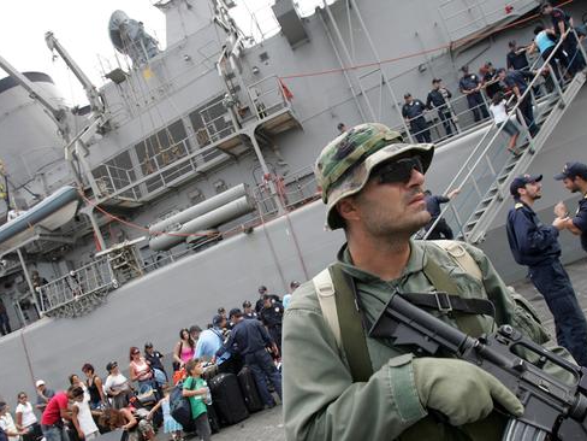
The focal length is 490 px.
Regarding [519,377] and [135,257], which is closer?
[519,377]

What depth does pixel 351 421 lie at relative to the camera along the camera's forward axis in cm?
117

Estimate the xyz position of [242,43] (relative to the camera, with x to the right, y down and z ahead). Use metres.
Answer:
(-1.37, -4.74, 13.23)

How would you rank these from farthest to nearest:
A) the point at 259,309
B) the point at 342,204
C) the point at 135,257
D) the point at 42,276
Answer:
the point at 42,276
the point at 135,257
the point at 259,309
the point at 342,204

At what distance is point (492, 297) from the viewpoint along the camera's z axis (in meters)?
1.58

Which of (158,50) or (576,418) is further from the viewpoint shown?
(158,50)

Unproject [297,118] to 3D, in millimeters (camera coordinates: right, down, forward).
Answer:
(110, -2537, 12237)

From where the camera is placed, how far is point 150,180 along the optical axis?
560 inches

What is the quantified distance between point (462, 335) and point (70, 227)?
1516 cm

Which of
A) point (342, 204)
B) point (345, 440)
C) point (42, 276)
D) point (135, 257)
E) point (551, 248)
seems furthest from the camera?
point (42, 276)

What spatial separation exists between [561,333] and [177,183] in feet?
36.0

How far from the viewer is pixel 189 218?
1227cm

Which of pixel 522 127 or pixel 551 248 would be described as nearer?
pixel 551 248

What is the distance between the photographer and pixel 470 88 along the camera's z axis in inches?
399

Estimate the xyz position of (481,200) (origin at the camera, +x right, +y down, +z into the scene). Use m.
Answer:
(3.17, -0.33, 8.14)

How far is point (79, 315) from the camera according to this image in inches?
479

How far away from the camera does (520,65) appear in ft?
31.7

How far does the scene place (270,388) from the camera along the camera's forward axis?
7844 mm

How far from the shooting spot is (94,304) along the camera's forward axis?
39.7 ft

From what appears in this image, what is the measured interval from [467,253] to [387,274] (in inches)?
11.4

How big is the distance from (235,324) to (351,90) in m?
6.88

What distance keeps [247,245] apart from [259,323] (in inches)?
148

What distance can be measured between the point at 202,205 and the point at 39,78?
1150 centimetres
